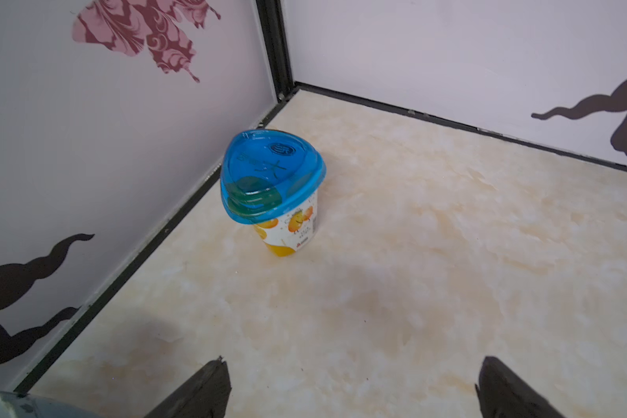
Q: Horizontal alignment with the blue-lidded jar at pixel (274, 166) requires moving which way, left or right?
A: left
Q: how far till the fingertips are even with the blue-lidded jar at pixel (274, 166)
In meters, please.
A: 0.171
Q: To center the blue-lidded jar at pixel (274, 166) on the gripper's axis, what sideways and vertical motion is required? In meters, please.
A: left 0.066, up 0.027
